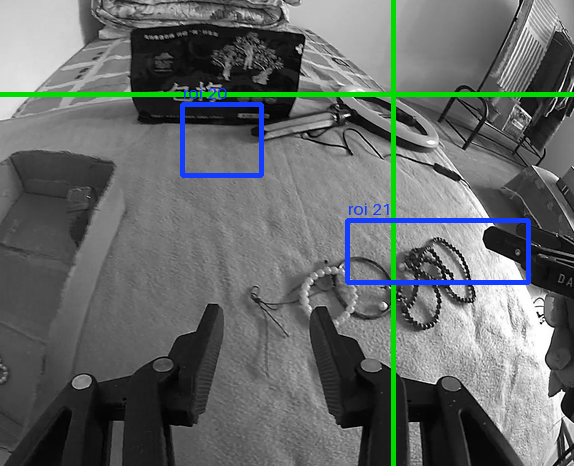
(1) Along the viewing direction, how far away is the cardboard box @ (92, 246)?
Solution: I'd estimate 17.9 centimeters.
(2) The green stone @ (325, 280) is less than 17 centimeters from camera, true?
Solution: Nope.
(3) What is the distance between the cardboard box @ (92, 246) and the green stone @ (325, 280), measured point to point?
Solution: Straight line: 21.3 centimeters.
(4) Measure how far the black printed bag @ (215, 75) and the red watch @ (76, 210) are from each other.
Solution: Somewhere around 26.0 centimeters.
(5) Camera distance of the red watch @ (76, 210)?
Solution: About 17.3 centimeters.
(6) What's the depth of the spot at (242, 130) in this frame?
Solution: That's 39.2 centimeters.
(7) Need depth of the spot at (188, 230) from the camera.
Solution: 26.3 centimeters from the camera.
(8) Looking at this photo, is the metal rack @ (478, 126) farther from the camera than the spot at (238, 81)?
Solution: Yep.
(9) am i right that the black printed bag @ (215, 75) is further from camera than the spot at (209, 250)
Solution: Yep.
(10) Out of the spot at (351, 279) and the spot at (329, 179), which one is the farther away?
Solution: The spot at (329, 179) is further away.
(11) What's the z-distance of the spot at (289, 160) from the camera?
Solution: Somewhere near 37.2 centimeters.
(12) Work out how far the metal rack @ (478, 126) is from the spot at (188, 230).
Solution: Around 191.4 centimeters.
